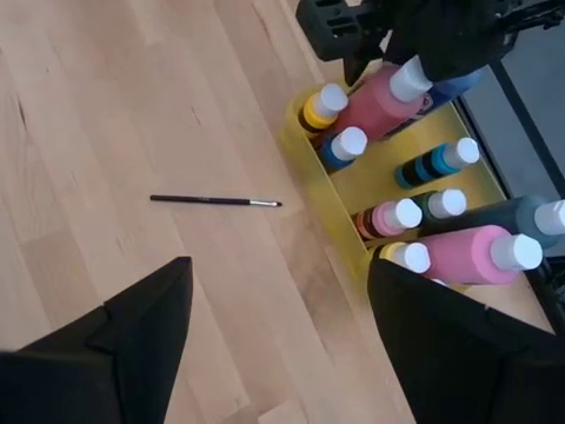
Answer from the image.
Operator: Compute the distance along the gripper's forward axis from the finger tips to the white cap at pixel (558, 216). Answer in cm. Leave out the unit.
Robot: 19.2
Operator: left or right of the jaws: the shallow yellow plastic bin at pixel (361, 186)
Robot: right
Operator: Is the target, the white cap at pixel (558, 216), left or right of where the fingers are?
Robot: right
Operator: What advance is still needed to bring the fingertips level with the shallow yellow plastic bin in cm? Leave out the unit.
Robot: 33.9
